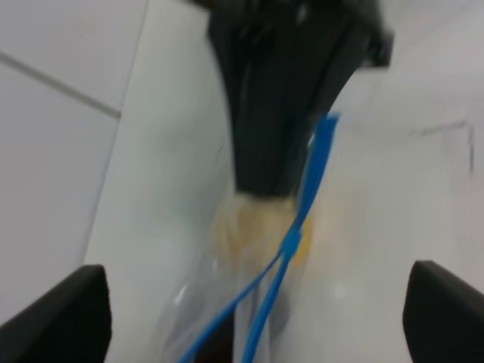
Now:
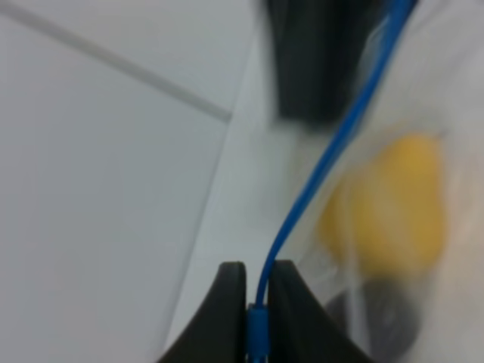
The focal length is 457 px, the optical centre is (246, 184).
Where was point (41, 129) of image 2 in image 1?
out of view
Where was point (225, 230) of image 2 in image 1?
[117, 232]
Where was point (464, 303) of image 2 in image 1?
[329, 300]
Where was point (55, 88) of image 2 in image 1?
out of view
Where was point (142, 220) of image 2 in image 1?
[27, 227]
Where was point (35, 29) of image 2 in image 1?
out of view
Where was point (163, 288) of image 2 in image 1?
hidden
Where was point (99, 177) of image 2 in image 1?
out of view
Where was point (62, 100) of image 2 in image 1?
out of view
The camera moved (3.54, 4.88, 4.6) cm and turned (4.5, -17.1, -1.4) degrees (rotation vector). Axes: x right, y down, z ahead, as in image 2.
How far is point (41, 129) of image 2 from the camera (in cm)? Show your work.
In image 1: out of view, so can't triangulate
Depth by eye: about 51.2 cm
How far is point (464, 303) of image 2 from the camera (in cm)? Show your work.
In image 1: (329, 300)
Lens distortion: small
With the camera's turn undone = (329, 300) rotated by (-4.5, 17.1, 1.4) degrees = (483, 358)
Parallax in y = 358 - 303 = 55 px
Pixels from centre = 358 - 184 = 174 px
Depth = (focal length * move down - pixels from centre * move ahead) / parallax = (457 * 4.88 - 174 * 4.6) / 55 = (2230.16 - 800.4) / 55 = 1429.76 / 55 = 26.0 cm
